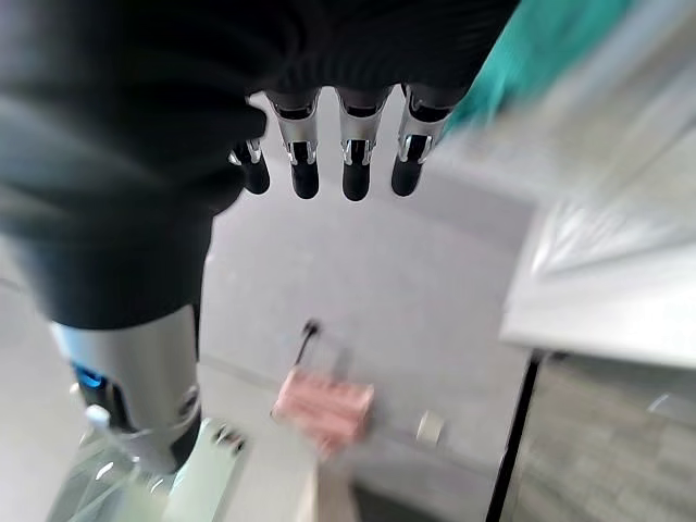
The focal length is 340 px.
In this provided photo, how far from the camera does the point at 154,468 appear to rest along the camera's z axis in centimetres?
9.3

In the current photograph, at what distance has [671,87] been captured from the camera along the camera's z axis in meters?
0.210

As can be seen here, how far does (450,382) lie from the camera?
4.381 ft

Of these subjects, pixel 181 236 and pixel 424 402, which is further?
pixel 424 402

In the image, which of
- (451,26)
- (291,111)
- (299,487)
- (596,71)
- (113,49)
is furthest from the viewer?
(299,487)

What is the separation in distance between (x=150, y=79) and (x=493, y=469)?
1.579m

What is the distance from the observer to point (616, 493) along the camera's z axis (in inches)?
37.82

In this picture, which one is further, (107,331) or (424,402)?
(424,402)

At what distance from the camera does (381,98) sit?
11.5 centimetres

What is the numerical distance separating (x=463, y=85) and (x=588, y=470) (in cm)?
141.0

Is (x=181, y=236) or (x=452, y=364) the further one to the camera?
(x=452, y=364)

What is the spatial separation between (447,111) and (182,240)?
0.305 ft

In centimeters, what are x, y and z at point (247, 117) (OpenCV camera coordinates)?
(-1.5, -2.9, 6.3)

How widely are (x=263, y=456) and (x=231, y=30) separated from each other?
55.70 inches

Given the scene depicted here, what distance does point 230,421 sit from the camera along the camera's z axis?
1.277 m

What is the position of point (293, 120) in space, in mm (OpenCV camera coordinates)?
(-15, -60, 131)

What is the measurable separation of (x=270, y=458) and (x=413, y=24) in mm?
1414

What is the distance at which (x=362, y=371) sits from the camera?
4.360 feet

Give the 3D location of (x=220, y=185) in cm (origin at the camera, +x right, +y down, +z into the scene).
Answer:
(-2.1, -1.7, 6.4)

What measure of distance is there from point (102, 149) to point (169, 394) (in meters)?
0.054

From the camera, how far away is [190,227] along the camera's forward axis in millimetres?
64

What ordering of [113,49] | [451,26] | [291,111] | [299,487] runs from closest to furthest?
[113,49]
[451,26]
[291,111]
[299,487]

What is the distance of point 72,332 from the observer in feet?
0.210
